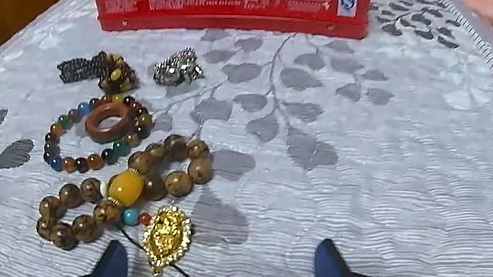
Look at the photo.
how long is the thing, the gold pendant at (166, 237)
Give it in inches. 1.2 in
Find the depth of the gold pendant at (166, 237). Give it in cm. 13.5 cm
